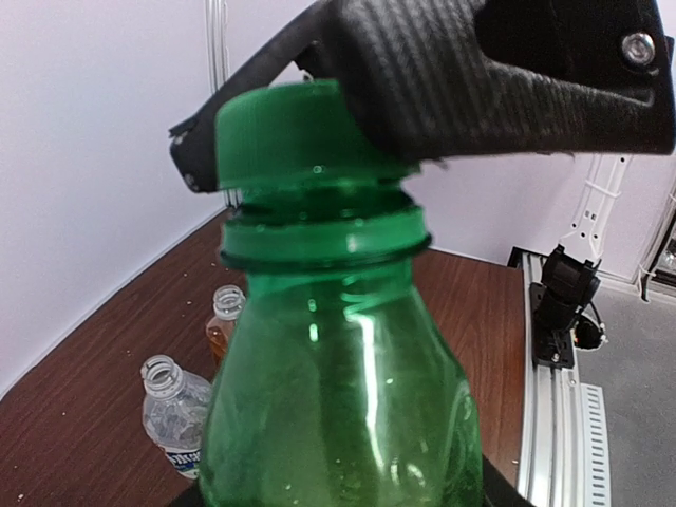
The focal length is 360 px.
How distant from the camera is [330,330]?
0.183 feet

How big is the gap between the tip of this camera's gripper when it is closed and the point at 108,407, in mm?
456

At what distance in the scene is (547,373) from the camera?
1.458 ft

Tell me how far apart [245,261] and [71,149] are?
0.621 m

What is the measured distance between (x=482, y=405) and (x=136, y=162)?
2.365 feet

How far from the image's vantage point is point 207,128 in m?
0.082

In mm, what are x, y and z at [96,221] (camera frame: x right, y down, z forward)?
(-455, -78, 534)

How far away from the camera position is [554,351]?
18.31 inches

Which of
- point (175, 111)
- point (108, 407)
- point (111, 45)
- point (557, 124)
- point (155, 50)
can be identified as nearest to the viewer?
point (557, 124)

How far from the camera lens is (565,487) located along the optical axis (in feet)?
0.989

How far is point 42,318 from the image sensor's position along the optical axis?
0.449 meters

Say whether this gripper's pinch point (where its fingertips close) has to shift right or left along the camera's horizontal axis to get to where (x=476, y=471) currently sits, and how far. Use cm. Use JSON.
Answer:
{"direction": "right", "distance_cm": 2.4}

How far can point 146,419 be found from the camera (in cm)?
22.6

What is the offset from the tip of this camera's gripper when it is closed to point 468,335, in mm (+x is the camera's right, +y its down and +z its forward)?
(184, 55, 422)

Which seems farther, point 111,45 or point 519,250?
point 519,250

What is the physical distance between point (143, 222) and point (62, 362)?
0.326m

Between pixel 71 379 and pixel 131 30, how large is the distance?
61.2 cm

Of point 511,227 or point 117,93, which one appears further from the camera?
point 511,227

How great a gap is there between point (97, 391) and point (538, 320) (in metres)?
0.683

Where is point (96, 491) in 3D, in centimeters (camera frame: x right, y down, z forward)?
(-29.1, 26.3, 28.3)

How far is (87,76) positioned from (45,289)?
0.367 metres

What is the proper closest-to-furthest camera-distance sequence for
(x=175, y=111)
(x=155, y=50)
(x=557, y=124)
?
1. (x=557, y=124)
2. (x=155, y=50)
3. (x=175, y=111)

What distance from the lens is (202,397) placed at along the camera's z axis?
0.808 feet

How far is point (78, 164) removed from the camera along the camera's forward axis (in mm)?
472

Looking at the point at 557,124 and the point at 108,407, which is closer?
the point at 557,124

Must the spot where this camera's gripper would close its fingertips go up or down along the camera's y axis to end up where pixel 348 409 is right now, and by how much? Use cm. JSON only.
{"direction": "up", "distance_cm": 3.1}

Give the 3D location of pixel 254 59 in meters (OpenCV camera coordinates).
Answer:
(-0.026, -0.057, 0.086)
